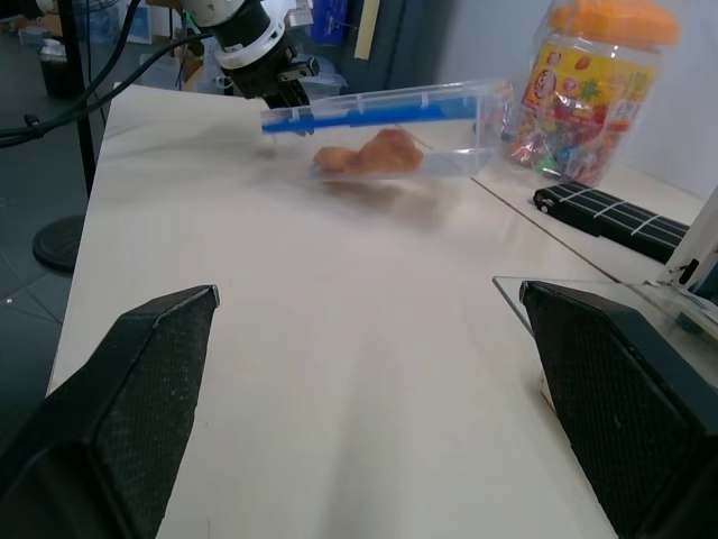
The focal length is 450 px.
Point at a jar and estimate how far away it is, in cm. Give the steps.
Location: (588, 79)
Edge pixels: (532, 60), (643, 104)
Size in pixels = √((643 - 532)² + (104 - 60)²) = 119 px
Real size ≈ 14.5 cm
Depth = focal length × real size / size in pixels = 450 × 14.5 / 119 = 54.8 cm
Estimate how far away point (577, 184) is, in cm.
53.7
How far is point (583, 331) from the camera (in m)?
0.077
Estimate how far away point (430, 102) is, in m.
0.329
